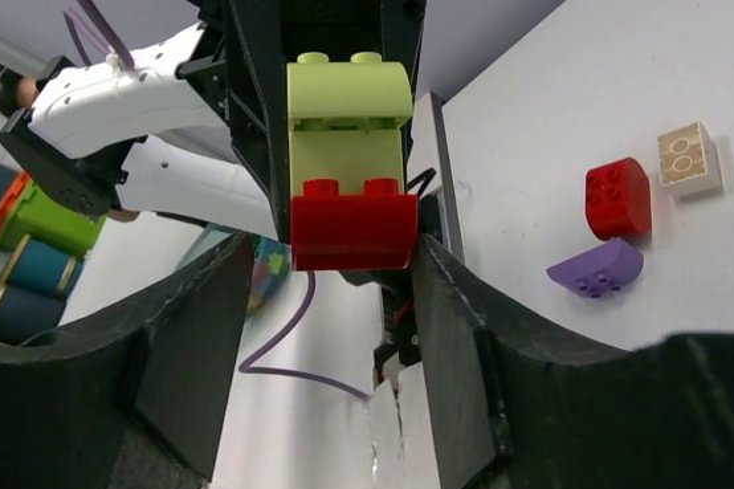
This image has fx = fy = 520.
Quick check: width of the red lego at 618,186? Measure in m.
My estimate is 0.047 meters.
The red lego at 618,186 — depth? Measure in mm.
Depth: 388 millimeters.
